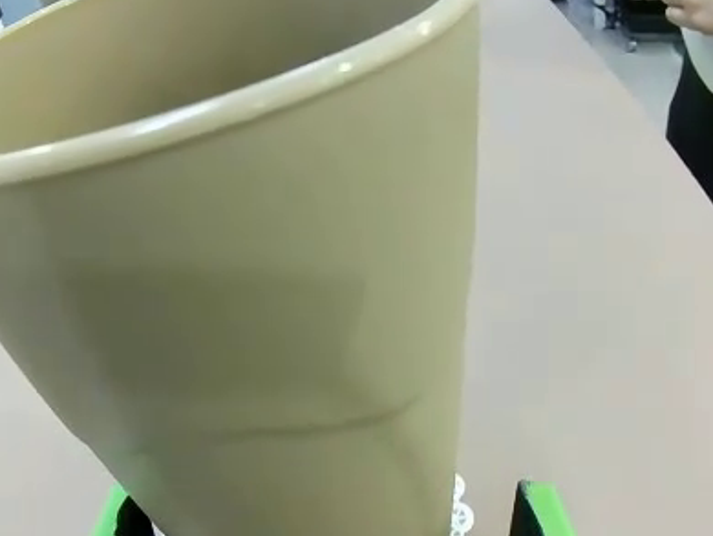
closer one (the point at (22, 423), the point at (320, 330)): the point at (320, 330)
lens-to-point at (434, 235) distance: 3.1 in
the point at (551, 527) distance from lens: 4.4 in
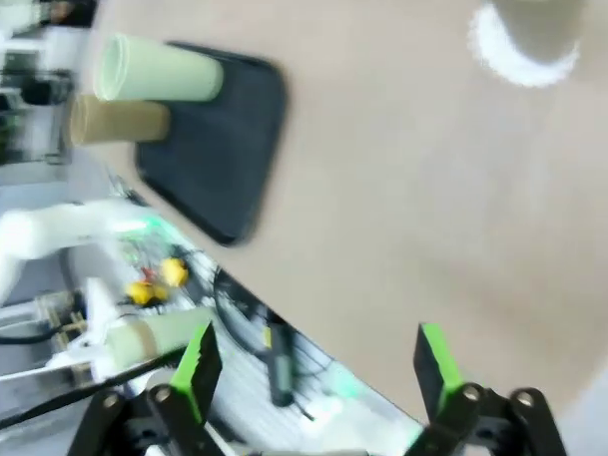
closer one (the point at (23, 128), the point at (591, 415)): the point at (591, 415)
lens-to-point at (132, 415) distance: 3.6 in
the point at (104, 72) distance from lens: 15.6 in
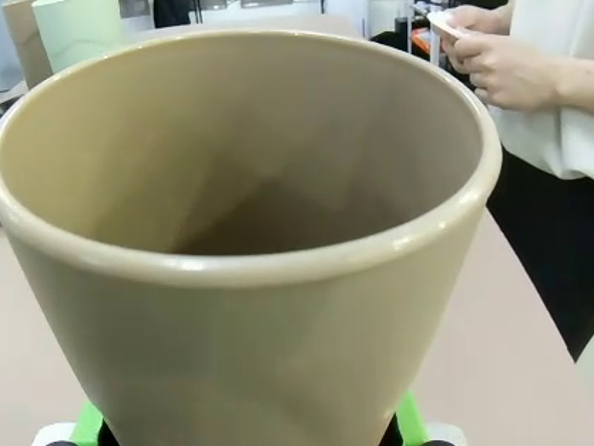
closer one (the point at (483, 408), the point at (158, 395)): the point at (158, 395)
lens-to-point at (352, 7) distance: 157.8 in
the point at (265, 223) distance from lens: 5.3 in
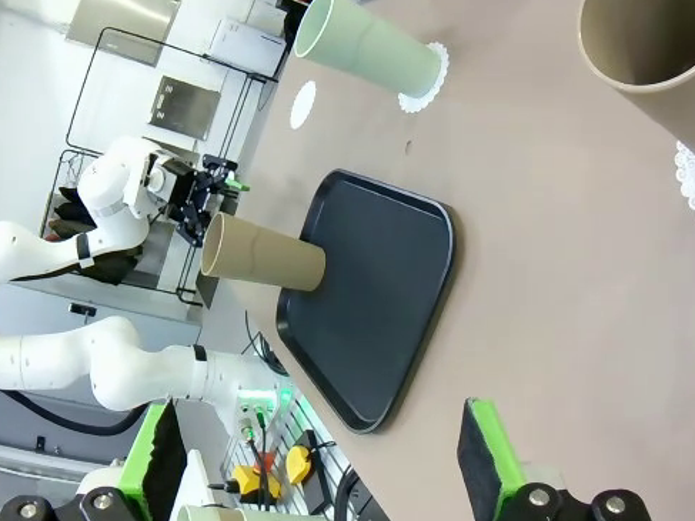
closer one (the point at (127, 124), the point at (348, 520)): the point at (348, 520)
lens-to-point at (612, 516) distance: 3.5 in
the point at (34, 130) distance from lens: 140.0 in
